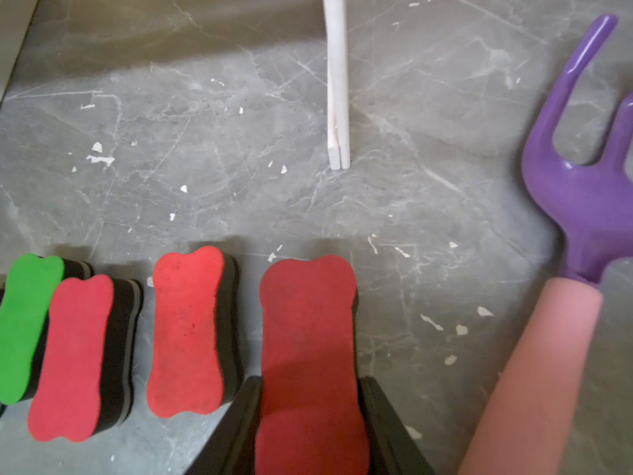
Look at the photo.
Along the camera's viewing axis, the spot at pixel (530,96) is 6in out.
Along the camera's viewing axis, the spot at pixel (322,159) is 6in out.
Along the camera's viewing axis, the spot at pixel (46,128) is 8in out.
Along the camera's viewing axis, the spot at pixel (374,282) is 5in out.
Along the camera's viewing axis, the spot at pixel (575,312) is 4in out.
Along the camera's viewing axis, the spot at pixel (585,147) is 5in out.
